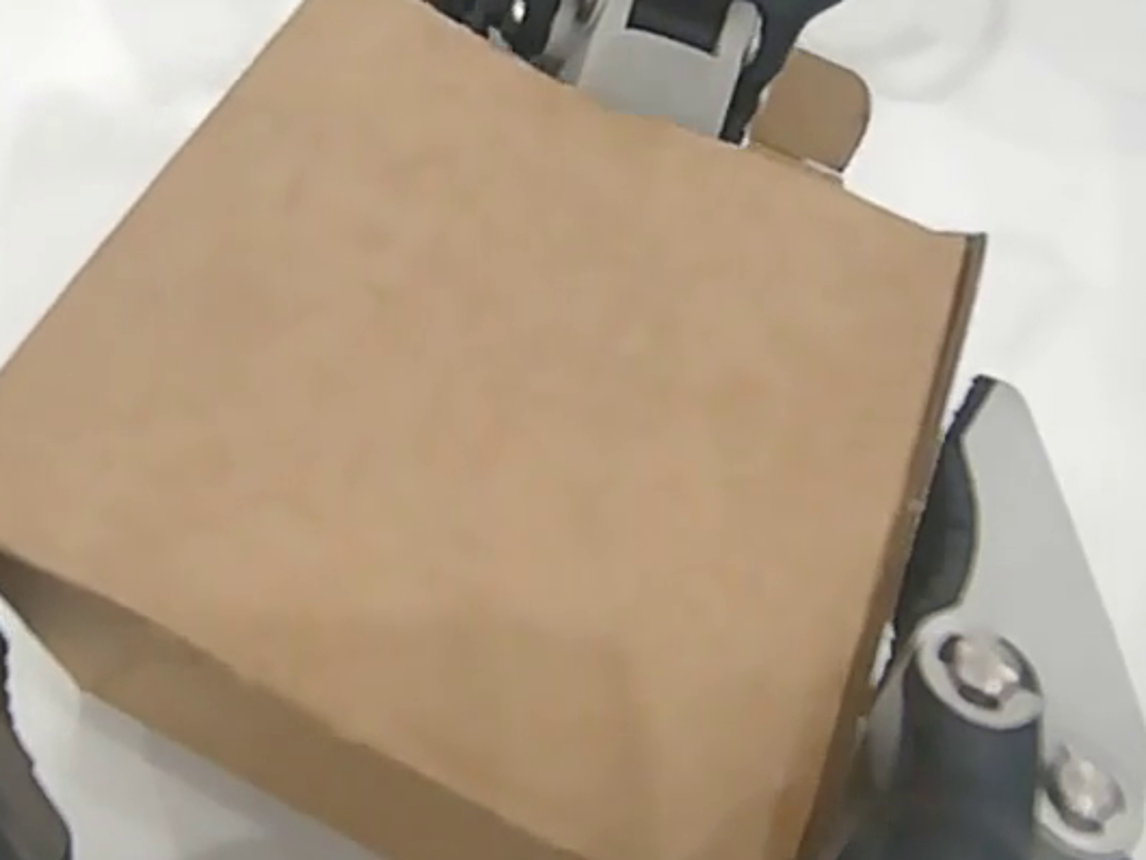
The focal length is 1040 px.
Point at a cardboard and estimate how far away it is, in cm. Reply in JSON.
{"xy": [470, 452], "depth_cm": 9.4}
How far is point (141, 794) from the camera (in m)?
0.148
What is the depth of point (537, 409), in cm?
9.7
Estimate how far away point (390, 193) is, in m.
0.108
